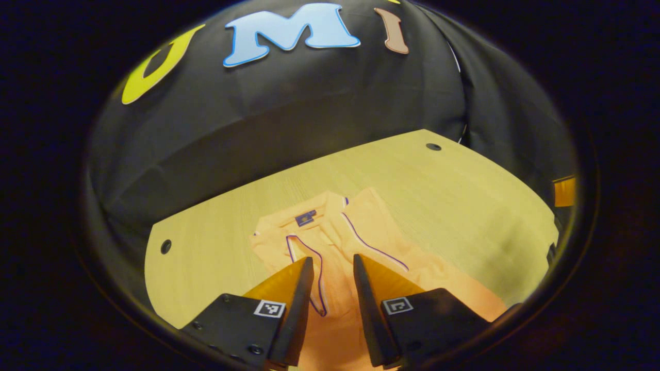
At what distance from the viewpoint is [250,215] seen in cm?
34.0

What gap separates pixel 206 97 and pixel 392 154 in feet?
1.87

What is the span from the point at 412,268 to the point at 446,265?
6.2 centimetres

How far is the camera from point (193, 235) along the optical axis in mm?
296

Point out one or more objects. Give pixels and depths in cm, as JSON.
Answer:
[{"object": "orange shirt", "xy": [330, 242], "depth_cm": 24.8}, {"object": "wooden table", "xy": [454, 206], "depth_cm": 27.2}]

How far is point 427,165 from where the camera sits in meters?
0.40

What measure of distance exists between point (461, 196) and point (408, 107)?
44.7 centimetres

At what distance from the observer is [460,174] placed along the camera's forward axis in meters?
0.35

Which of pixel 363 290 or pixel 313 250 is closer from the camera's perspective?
pixel 363 290

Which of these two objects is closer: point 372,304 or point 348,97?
point 372,304

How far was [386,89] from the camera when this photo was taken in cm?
45.5

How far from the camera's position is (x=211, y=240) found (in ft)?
0.93

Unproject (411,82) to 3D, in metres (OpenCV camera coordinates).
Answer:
(0.315, -0.469, 0.454)

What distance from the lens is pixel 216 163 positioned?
1.260 ft

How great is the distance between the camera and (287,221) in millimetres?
306

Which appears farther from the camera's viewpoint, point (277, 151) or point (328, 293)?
point (277, 151)

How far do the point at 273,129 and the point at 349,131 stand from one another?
243 millimetres

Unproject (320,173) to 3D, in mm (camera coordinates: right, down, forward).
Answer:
(-24, -45, 437)
